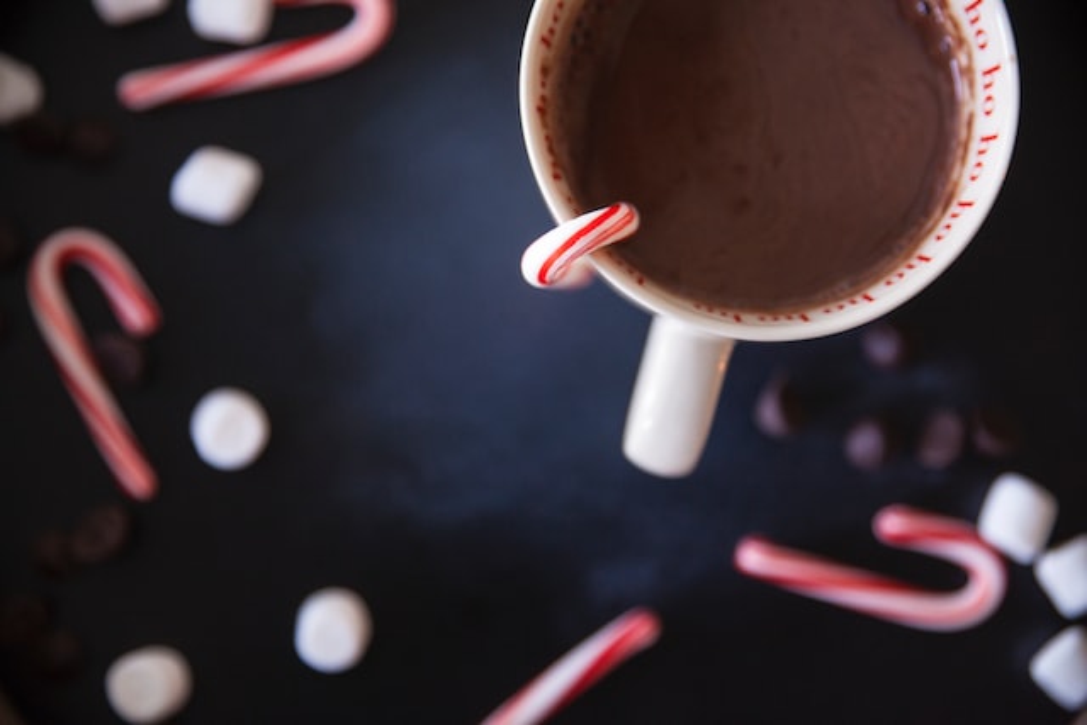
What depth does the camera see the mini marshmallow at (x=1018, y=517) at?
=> 35.1 cm
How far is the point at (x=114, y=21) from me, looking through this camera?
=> 36.1 cm
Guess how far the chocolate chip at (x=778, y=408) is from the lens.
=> 35.0 cm
